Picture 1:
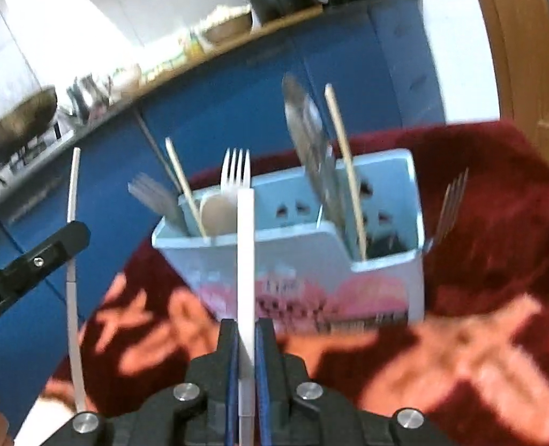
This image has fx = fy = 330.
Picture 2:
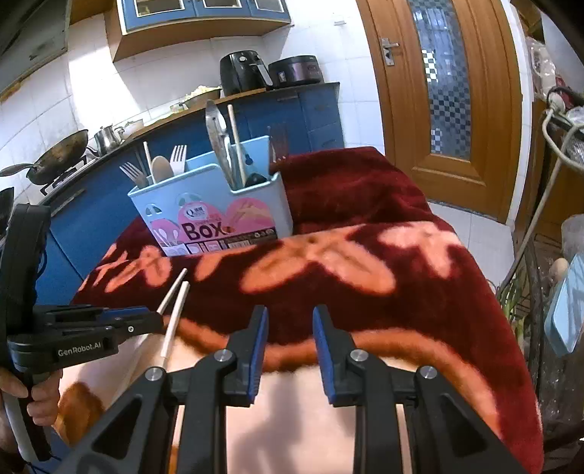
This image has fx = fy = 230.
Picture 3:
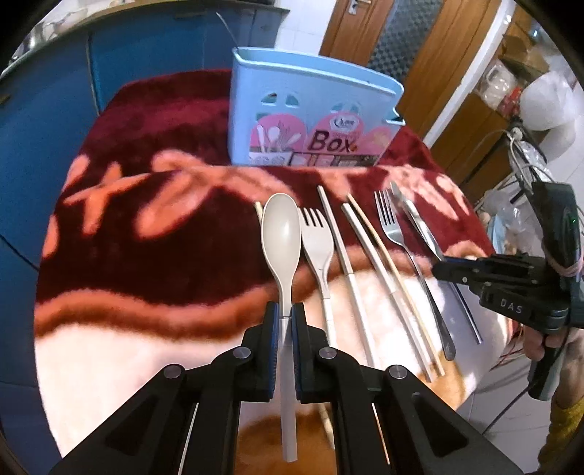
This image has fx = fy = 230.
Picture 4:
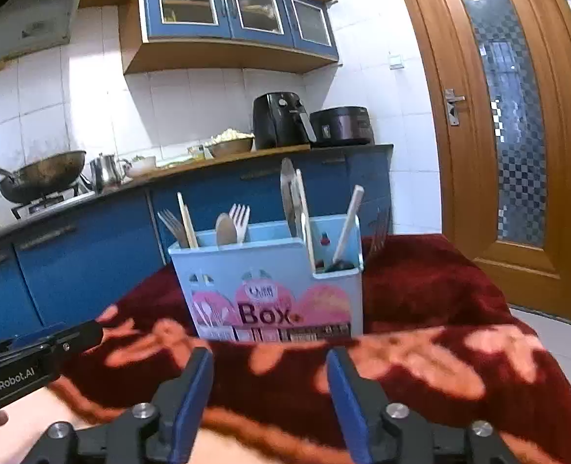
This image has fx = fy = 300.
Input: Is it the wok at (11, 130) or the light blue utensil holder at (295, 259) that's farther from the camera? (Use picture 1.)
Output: The wok.
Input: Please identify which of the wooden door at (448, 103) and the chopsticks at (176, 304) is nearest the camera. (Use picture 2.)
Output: The chopsticks.
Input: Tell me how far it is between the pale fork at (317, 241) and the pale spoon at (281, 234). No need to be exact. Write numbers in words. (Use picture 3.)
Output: Thirty-six millimetres.
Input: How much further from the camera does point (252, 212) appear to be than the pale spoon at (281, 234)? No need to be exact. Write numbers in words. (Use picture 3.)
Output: Thirty-four millimetres.
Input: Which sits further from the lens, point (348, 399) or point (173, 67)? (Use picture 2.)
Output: Point (173, 67).
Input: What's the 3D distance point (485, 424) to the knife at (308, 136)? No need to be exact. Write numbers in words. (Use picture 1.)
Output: Two hundred seventeen millimetres.
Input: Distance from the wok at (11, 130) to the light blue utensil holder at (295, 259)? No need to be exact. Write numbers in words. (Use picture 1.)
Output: Seven hundred eighty-four millimetres.
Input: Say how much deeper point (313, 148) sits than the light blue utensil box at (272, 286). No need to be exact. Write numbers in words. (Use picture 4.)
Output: Eight hundred twenty-nine millimetres.
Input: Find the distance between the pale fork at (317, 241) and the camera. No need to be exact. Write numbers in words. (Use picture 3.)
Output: One hundred sixty-eight millimetres.
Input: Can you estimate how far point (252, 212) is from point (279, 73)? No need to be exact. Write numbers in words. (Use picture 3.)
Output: One hundred fourteen millimetres.
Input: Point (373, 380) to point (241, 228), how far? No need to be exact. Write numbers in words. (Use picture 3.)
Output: One hundred thirty-seven millimetres.
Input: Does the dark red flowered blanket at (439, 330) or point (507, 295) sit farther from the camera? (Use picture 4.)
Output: Point (507, 295).
